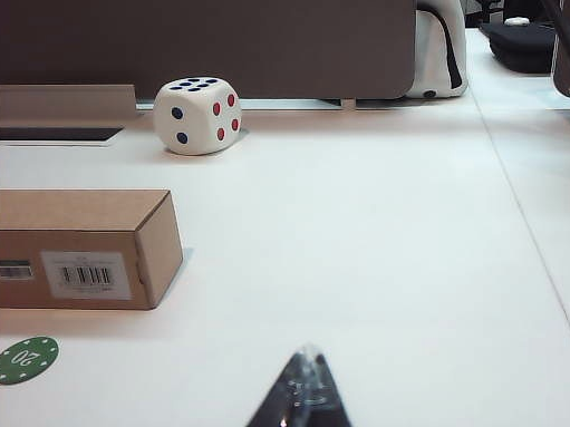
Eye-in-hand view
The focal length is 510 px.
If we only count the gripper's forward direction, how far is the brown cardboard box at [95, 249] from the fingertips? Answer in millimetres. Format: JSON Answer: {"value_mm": 203}
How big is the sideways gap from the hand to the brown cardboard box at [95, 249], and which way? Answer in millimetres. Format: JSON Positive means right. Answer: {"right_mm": -176}
